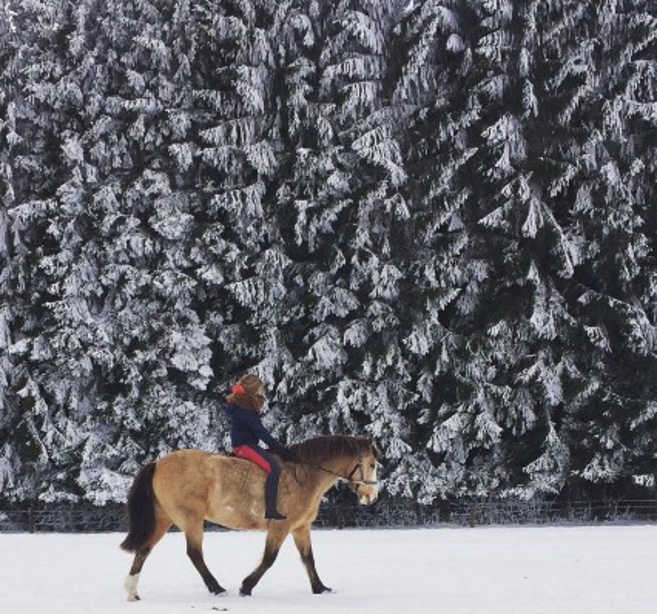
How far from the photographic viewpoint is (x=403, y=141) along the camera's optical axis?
2733 cm

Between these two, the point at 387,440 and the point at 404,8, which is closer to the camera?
the point at 387,440

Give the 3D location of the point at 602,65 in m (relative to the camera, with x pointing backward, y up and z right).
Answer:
(-27.72, 7.25, 8.18)

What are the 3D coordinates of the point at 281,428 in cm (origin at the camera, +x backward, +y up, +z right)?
(-2561, -348, -136)

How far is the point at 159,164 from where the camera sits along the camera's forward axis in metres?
26.8

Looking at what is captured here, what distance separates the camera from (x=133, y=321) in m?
25.6

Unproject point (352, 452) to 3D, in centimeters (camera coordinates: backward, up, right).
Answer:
(-1108, -180, 29)

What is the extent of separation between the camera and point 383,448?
24758 mm

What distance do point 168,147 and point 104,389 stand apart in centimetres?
758

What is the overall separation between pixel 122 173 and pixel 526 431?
46.8 ft

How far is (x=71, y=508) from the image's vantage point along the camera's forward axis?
1005 inches

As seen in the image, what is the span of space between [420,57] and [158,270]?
10085 millimetres

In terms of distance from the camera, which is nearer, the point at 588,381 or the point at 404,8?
the point at 588,381

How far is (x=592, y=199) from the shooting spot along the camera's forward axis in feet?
86.6

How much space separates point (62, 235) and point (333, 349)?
29.1 feet

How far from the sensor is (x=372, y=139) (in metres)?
26.0

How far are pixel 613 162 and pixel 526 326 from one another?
5.16 m

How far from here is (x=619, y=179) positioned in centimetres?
2561

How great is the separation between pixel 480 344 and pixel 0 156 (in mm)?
15579

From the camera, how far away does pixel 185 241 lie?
87.4 feet
